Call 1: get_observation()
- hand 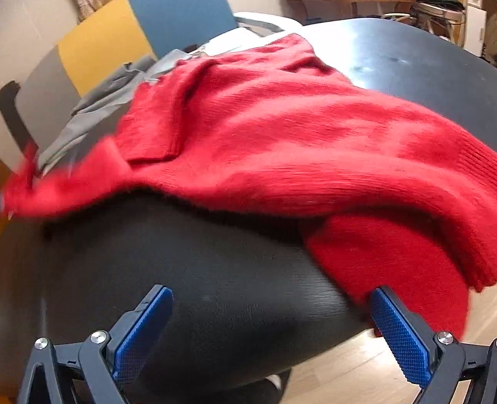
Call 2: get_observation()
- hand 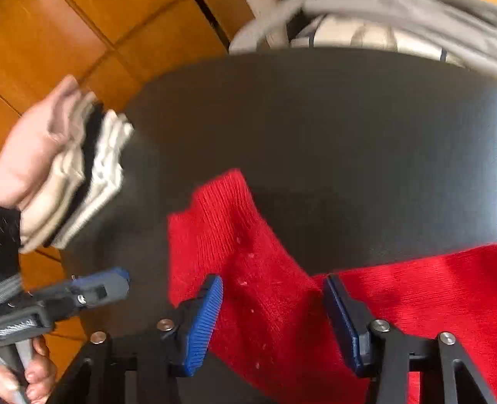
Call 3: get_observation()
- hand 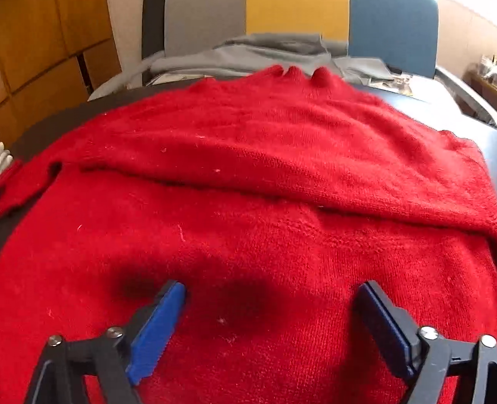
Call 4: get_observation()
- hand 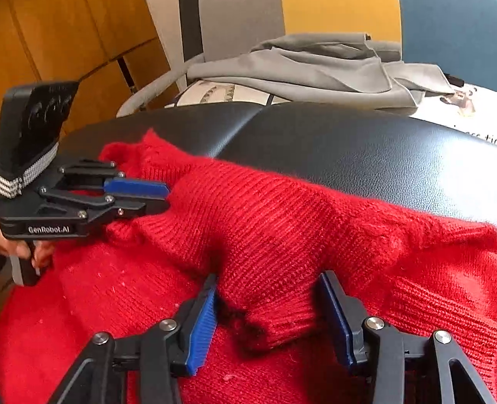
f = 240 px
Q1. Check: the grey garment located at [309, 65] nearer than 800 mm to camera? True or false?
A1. True.

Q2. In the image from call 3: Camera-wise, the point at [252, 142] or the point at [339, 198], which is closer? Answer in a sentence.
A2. That's the point at [339, 198].

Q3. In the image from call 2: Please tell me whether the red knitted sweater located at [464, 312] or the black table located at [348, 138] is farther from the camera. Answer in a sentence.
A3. The black table is farther.

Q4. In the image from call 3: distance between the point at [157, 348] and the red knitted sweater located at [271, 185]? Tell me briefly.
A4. Around 111 mm.

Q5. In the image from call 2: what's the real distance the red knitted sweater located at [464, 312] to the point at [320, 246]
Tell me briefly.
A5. Roughly 105 mm in a straight line.

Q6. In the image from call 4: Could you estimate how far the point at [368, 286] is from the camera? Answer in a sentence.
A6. The point at [368, 286] sits about 102 mm away.

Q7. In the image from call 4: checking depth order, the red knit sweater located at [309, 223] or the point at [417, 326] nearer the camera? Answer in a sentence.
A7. It looks like the point at [417, 326] is nearer.

